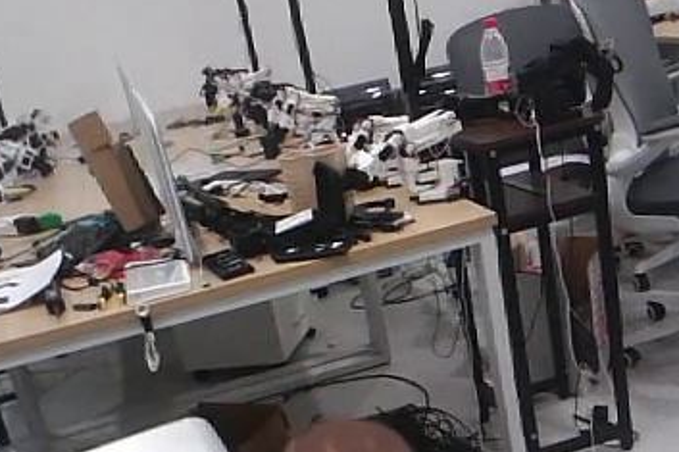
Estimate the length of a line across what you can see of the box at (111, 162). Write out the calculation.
Actual size ≈ 28.1 cm
Endpoints: (84, 116), (149, 226)
Size in the image = √((149 - 84)² + (226 - 116)²) = 128 px
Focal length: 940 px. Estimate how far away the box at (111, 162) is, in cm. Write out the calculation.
Distance = focal length × actual size / size in the image = 940 × 28.1 / 128 = 206.4 cm
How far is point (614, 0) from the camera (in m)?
2.58
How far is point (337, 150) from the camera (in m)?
2.06
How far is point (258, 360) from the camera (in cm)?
315.8
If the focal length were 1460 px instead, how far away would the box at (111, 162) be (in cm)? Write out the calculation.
Distance = focal length × actual size / size in the image = 1460 × 28.1 / 128 = 320.5 cm
